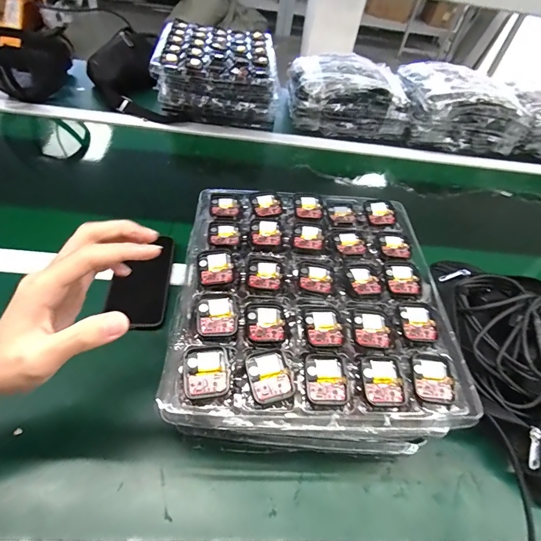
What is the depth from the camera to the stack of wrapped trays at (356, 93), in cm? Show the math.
Edge pixels: (288, 100), (409, 100)
Actual size across the line of sight ≈ 31.5 cm
Apparent size = 409 - 288 = 121 px
Focal length ≈ 350 px
Distance = focal length × actual size / apparent size = 350 × 31.5 / 121 = 91.1 cm
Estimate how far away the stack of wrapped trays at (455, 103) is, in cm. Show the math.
Edge pixels: (410, 103), (531, 118)
Actual size across the line of sight ≈ 32.2 cm
Apparent size = √((531 - 410)² + (118 - 103)²) = 122 px
Distance = focal length × actual size / apparent size = 350 × 32.2 / 122 = 92.4 cm
